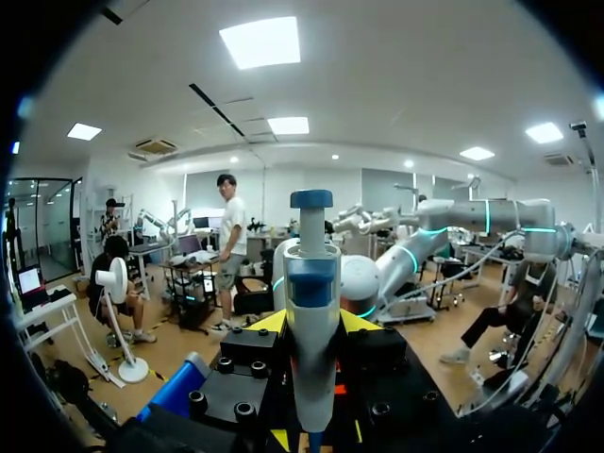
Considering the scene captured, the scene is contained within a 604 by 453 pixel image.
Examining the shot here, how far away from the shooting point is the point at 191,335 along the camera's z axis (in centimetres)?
162.5

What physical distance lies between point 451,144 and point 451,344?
3.325m

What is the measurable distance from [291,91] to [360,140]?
77.03 inches

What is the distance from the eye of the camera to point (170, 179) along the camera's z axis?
4.748 metres

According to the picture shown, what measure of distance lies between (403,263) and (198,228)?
5751mm

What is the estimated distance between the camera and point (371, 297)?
35.4cm

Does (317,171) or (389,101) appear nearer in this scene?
(389,101)

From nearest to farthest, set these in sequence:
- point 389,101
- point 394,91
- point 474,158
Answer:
point 394,91, point 389,101, point 474,158

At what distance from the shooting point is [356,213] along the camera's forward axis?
8.913ft

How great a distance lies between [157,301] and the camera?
7.098ft

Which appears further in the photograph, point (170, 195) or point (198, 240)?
point (170, 195)

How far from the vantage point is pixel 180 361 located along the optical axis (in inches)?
47.13

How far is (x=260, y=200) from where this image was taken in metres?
5.130

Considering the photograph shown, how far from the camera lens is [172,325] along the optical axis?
5.627 feet

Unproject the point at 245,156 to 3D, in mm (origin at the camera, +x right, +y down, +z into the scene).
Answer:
(-1430, -1748, 3969)

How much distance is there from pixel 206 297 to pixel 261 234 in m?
2.166

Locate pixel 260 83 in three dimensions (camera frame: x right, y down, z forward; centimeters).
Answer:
(-53.2, -161.1, 161.1)

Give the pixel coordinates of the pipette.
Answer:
[312,264]
